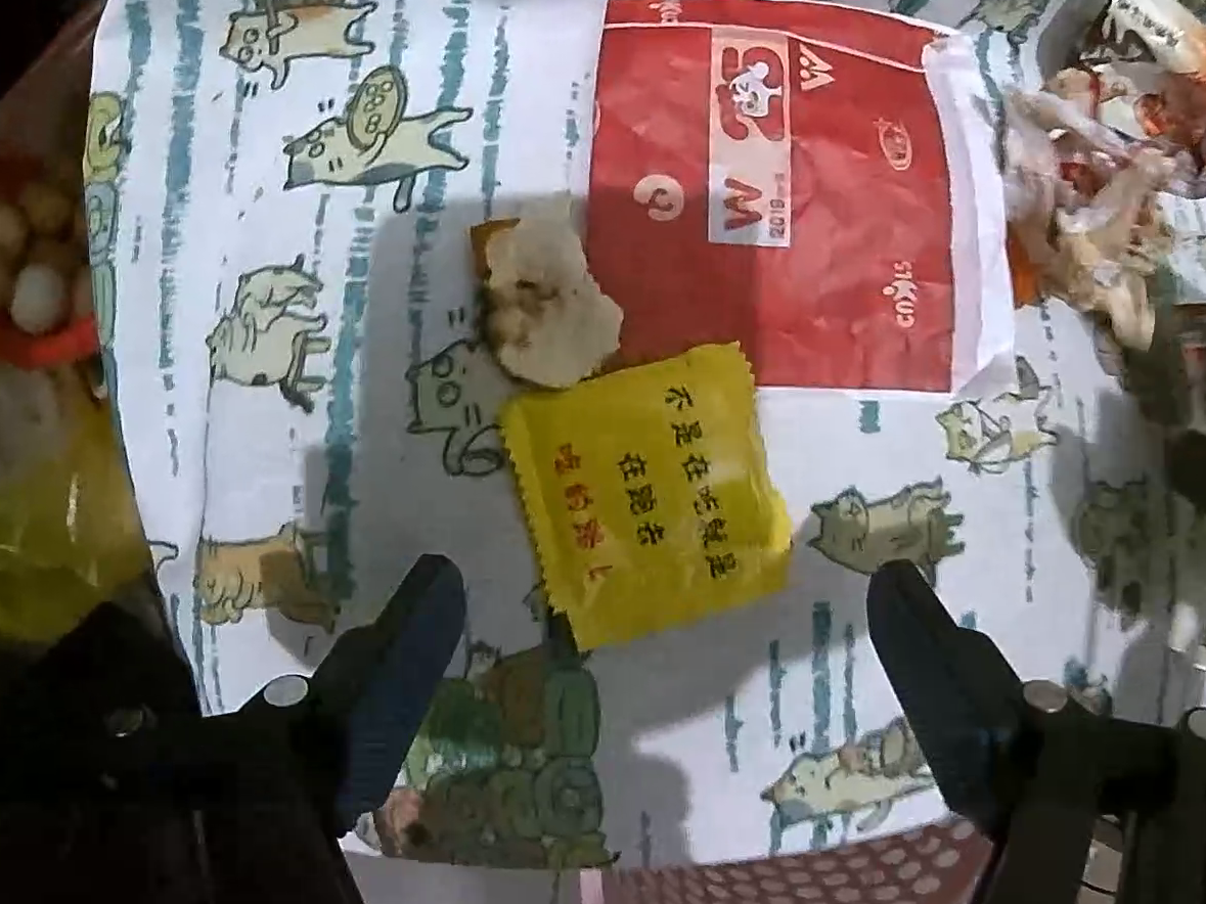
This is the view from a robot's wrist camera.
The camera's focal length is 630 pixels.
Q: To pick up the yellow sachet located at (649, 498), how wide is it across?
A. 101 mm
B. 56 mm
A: B.
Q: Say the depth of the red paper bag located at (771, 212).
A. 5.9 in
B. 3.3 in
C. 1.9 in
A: A.
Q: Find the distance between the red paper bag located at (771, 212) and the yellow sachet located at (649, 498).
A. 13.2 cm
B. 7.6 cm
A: B.
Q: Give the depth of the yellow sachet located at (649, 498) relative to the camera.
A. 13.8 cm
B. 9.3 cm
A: A.
